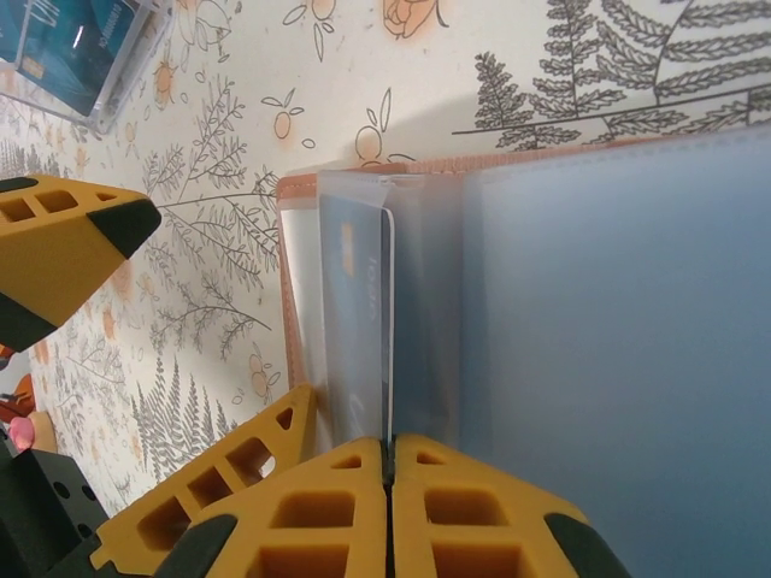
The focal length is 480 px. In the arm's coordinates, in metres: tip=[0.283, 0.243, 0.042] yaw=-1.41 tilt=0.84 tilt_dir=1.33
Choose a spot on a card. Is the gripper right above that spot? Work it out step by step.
Card: pixel (355, 316)
Going straight down, the gripper lands at: (446, 431)
Offset right in the picture ≈ -0.012 m
Offset up in the picture ≈ 0.027 m
Picture right, in the arm's axes = (cos(yaw), sin(yaw)) = (cos(-1.41), sin(-1.41)) = (0.160, -0.987)
Picture up, in the arm's axes = (-sin(yaw), cos(yaw)) = (0.987, 0.160)
Move = offset right × picture right + offset up × picture up = -0.012 × (0.160, -0.987) + 0.027 × (0.987, 0.160) = (0.025, 0.016) m
Target = tip + move = (0.283, 0.243) + (0.025, 0.016) = (0.308, 0.259) m
Length of the move = √(0.025² + 0.016²) = 0.030 m
Lined up (within 0.02 m)? 0.030 ≥ 0.02, so no
